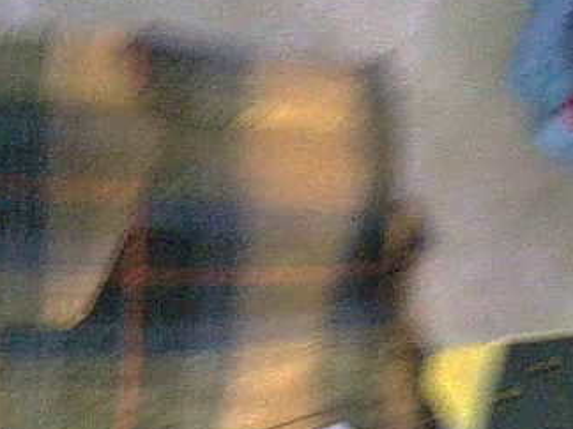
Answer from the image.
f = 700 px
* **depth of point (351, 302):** 28.5 centimeters
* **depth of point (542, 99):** 43.2 centimeters
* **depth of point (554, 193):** 44.3 centimeters
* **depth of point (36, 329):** 21.7 centimeters
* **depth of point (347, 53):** 37.0 centimeters
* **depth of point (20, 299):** 21.6 centimeters
